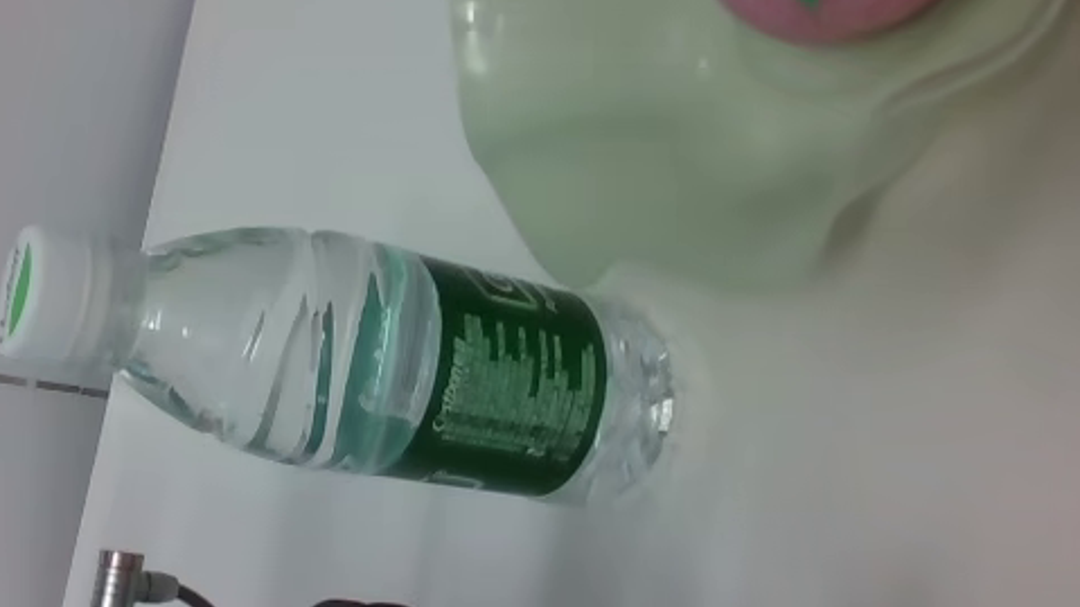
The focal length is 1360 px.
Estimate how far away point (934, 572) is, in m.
0.300
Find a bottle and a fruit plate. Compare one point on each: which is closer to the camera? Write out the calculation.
Bottle: pixel (321, 350), depth ≈ 32.4 cm
Fruit plate: pixel (643, 129), depth ≈ 38.3 cm
Depths: 32.4 < 38.3
Closer: bottle
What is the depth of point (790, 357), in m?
0.348
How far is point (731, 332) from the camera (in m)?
0.367
